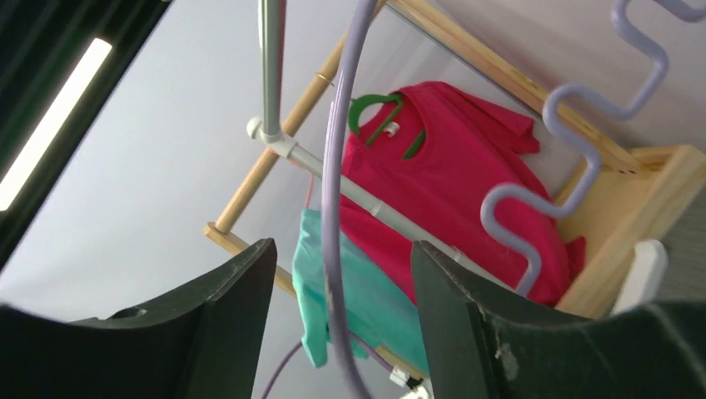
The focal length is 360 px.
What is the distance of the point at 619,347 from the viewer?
0.04 m

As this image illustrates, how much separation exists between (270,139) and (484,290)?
0.38m

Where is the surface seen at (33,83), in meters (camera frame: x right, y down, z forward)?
(-1.647, -0.631, 1.863)

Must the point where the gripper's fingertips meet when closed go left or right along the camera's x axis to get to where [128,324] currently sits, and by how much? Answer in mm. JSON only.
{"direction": "left", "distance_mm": 33}

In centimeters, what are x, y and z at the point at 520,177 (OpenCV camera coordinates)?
(31.7, -4.9, 66.2)

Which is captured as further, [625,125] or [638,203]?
[625,125]

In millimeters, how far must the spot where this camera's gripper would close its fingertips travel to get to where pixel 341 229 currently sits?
366

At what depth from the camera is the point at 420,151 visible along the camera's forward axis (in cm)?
60.7

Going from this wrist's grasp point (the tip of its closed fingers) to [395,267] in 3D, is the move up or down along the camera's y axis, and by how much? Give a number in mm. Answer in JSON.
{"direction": "down", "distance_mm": 67}

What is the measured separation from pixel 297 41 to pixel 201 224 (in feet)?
1.39

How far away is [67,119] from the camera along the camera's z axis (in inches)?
83.15

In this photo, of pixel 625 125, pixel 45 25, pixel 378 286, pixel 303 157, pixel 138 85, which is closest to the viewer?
pixel 303 157

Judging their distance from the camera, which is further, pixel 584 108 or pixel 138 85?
pixel 138 85

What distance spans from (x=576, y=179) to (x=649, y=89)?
0.25 metres

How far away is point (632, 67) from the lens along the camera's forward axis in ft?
1.64

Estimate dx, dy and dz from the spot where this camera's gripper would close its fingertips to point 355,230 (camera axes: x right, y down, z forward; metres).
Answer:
(0.013, 0.019, 0.351)

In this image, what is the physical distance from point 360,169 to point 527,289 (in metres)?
0.32

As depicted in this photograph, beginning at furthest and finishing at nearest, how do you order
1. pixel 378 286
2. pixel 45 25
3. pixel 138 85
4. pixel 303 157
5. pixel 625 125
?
pixel 45 25, pixel 138 85, pixel 625 125, pixel 378 286, pixel 303 157

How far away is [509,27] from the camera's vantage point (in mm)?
588

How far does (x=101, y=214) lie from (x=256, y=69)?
1.460ft

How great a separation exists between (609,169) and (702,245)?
0.27 metres

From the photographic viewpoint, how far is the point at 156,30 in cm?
71.6

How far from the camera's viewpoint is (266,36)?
287mm

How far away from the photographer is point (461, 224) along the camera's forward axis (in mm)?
569

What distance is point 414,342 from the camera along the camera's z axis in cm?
49.0

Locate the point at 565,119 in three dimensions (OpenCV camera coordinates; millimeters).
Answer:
(366, -143, 602)
